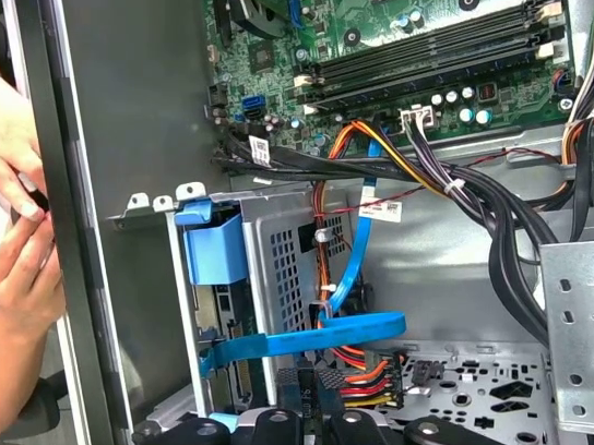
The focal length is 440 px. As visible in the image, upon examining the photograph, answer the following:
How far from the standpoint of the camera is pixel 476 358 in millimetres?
297

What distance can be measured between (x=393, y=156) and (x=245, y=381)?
0.142m

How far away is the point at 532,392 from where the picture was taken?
0.246 m

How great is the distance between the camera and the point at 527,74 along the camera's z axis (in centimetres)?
25.5

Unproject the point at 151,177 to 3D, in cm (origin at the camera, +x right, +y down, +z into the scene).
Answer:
(-9.1, -2.8, 26.7)

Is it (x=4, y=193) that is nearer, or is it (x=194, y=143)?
(x=194, y=143)

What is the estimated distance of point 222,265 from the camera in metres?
0.195

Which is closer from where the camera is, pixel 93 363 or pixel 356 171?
pixel 93 363

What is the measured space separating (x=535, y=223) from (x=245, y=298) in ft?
0.456

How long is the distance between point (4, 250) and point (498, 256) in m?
0.437

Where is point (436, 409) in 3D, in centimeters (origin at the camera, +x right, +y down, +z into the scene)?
(7.7, 10.4, 24.1)

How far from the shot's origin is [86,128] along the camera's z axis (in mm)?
215

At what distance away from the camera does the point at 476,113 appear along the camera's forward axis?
0.876ft

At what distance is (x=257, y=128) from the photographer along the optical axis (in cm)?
31.7

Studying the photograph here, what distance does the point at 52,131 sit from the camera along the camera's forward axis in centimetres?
21.2

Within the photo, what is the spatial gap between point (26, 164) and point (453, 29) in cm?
39.4

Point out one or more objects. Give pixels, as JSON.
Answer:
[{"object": "coloured wires", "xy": [364, 376]}, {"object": "flat blue cable", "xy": [305, 336]}]

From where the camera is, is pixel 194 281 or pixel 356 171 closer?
pixel 194 281
